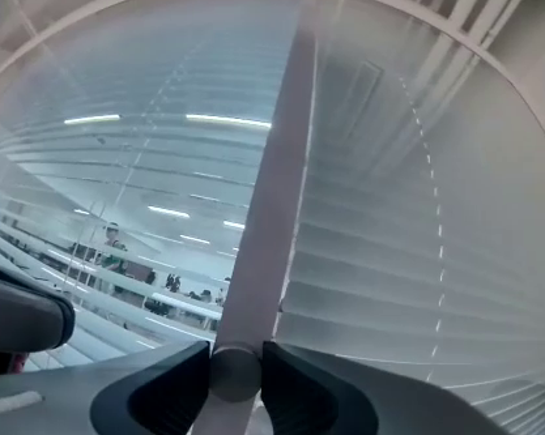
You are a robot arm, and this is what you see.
### How far is the wand at (237, 371) from me, looking through this camera in millimetres? Don't use digits.
Eighty-four millimetres.

### What's the z-distance of the spot at (286, 146) from the camera in millimetres? Don't use digits.
One hundred fifty-four millimetres.

### The spot at (387, 310) is how far from the wand at (237, 371) in millimetres? Don't use digits.
One hundred thirty millimetres.

### Between the spot at (286, 146) and the spot at (350, 183), what's the distance in millimetres? Don't use digits.
Seventy-six millimetres.

### Looking at this photo, would you say the spot at (350, 183) is nearer to the camera than the spot at (333, 303)? Return a boolean.
False

### I'm trying to figure out if the spot at (273, 227) or the spot at (337, 278) is closer to the camera. Which?
The spot at (273, 227).

